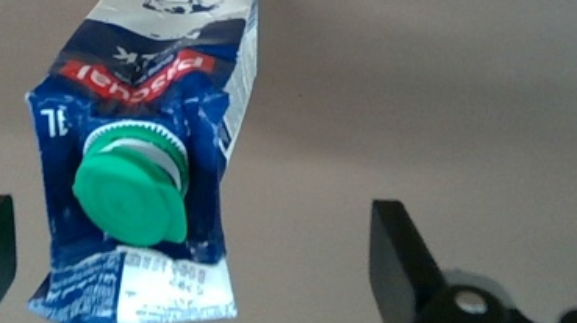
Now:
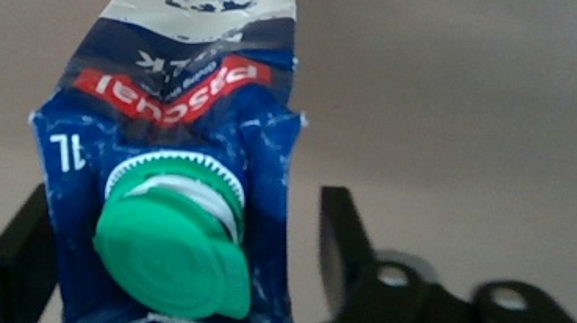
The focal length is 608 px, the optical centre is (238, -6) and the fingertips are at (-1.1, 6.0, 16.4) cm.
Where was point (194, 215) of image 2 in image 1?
[147, 167]
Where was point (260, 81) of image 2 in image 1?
[202, 69]
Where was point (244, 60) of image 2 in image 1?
[194, 52]
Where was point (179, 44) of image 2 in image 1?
[150, 41]
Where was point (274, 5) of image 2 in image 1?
[232, 8]
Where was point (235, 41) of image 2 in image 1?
[193, 38]
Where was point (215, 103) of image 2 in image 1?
[169, 86]
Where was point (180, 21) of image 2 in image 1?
[154, 21]
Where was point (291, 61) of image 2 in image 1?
[235, 54]
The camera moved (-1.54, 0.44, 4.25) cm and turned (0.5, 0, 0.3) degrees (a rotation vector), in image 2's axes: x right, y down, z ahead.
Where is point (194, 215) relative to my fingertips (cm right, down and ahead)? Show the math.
In image 1: (147, 167)
Lens distortion: small
Corrected for the turn = (147, 167) rotated by (-0.5, 0, -0.3) degrees = (148, 173)
Disparity in x = 148 - 194 = -46 px
Pixels from centre = 148 - 238 = -90 px
Depth = (focal length * move right - pixels from centre * move ahead) / disparity = (608 * (-1.54) - (-90) * 4.25) / (-46) = (-936.32 - (-382.5)) / (-46) = -553.82 / (-46) = 12.0 cm
Right of the camera = (x - centre x) * depth / focal length = (194 - 238) * 12.0 / 608 = -0.9 cm
Down from the camera = (y - centre y) * depth / focal length = (215 - (-6)) * 12.0 / 608 = 4.4 cm
Offset = (right, down, depth) - fingertips = (-0.9, 4.4, 12.0) - (-1.1, 6.0, 16.4) = (0.2, -1.6, -4.4) cm
Between the fingers? no
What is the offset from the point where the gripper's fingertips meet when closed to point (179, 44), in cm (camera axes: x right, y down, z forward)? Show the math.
In image 1: (150, 41)
Lens distortion: small
Corrected for the turn = (150, 41) rotated by (-0.5, 0, -0.3) degrees = (150, 47)
Disparity in x = 150 - 179 = -29 px
Pixels from centre = 150 - 238 = -88 px
Depth = (focal length * move right - pixels from centre * move ahead) / disparity = (608 * (-1.54) - (-88) * 4.25) / (-29) = (-936.32 - (-374)) / (-29) = -562.32 / (-29) = 19.4 cm
Right of the camera = (x - centre x) * depth / focal length = (179 - 238) * 19.4 / 608 = -1.9 cm
Down from the camera = (y - centre y) * depth / focal length = (44 - (-6)) * 19.4 / 608 = 1.6 cm
Offset = (right, down, depth) - fingertips = (-1.9, 1.6, 19.4) - (-1.1, 6.0, 16.4) = (-0.8, -4.4, 3.0) cm
Between the fingers? no
